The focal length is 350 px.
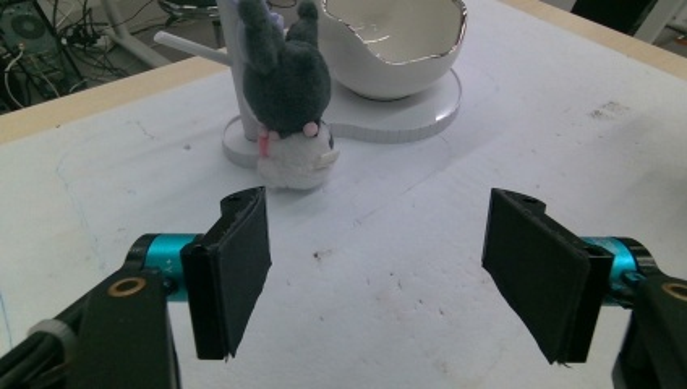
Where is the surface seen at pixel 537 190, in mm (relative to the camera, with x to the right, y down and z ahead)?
(161, -4, 291)

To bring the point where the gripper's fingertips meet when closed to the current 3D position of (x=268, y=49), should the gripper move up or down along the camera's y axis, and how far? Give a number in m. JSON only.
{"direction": "up", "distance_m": 0.091}

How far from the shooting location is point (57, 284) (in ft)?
0.714

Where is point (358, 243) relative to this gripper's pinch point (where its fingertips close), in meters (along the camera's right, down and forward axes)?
(0.001, 0.027, 0.135)

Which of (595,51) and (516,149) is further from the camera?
(595,51)

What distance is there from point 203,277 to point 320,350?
149mm

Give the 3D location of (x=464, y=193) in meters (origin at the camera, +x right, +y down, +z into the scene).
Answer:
(0.097, -0.001, 0.284)

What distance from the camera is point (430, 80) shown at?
0.304 metres

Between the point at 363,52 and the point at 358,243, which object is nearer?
the point at 358,243

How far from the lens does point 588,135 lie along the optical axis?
34.1cm

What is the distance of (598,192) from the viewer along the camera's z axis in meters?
0.294

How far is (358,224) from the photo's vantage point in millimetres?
259

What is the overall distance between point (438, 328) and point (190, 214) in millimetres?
187

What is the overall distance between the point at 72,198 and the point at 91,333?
0.864ft

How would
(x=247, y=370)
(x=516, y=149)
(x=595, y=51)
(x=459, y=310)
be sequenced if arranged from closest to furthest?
(x=247, y=370)
(x=459, y=310)
(x=516, y=149)
(x=595, y=51)

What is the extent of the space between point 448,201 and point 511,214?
7.35 inches

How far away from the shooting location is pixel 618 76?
1.355 ft

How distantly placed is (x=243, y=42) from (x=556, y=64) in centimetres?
39.3

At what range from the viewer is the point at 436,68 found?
11.52 inches

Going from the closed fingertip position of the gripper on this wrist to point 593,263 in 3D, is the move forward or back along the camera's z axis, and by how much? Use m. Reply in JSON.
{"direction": "back", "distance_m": 0.044}

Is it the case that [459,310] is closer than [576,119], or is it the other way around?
[459,310]

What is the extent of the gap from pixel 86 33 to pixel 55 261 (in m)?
1.795

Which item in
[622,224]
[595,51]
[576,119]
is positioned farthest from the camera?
[595,51]

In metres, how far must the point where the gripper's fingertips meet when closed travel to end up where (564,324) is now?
0.058

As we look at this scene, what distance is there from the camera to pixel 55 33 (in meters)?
1.238

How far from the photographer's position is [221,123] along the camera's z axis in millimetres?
323

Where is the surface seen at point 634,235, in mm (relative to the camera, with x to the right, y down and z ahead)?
(222, 31, 266)
